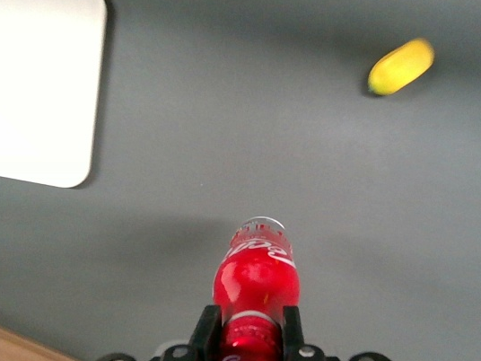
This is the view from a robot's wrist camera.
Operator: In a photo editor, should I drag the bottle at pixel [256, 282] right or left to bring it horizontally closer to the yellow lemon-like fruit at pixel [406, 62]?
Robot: Right.
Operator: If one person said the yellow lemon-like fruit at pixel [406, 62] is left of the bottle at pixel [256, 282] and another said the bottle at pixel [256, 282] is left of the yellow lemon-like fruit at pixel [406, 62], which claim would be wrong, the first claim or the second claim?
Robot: The first claim.
